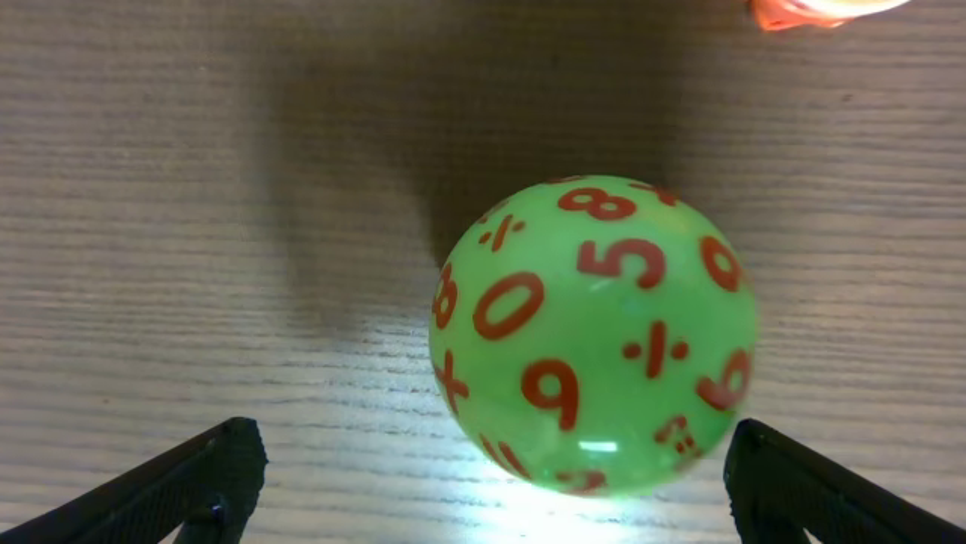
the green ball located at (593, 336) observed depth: 7.5 centimeters
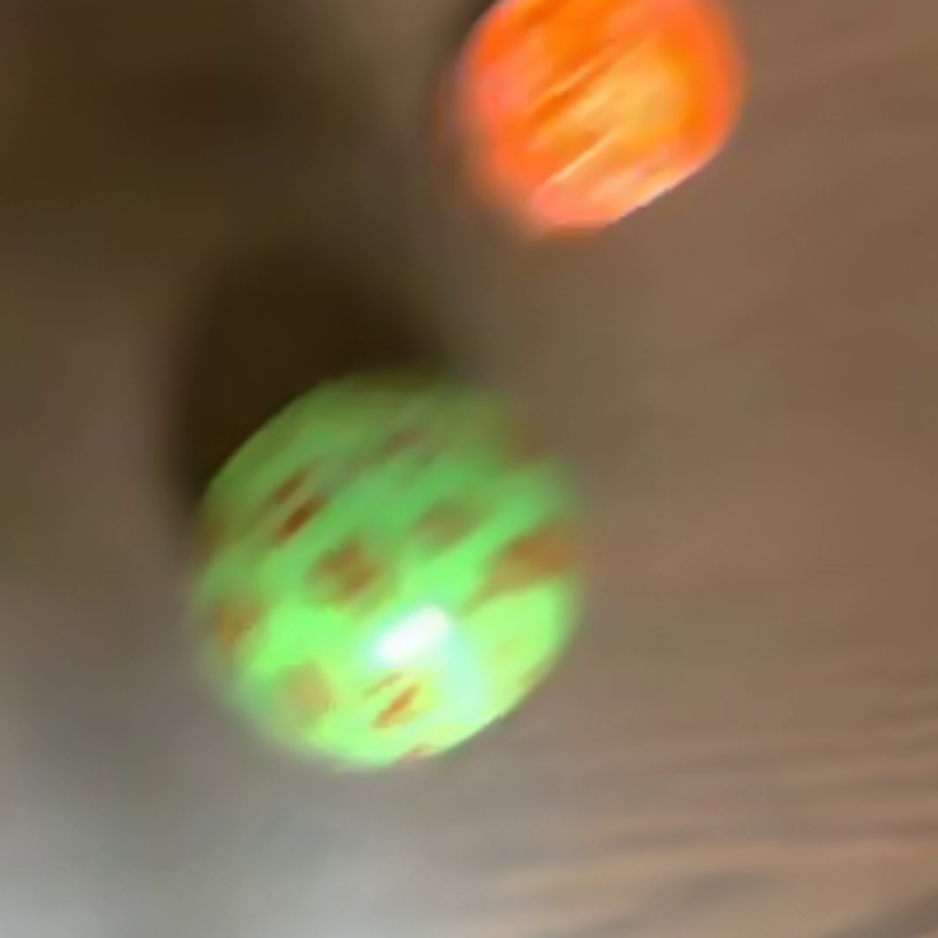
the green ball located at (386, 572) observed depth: 16.8 centimeters
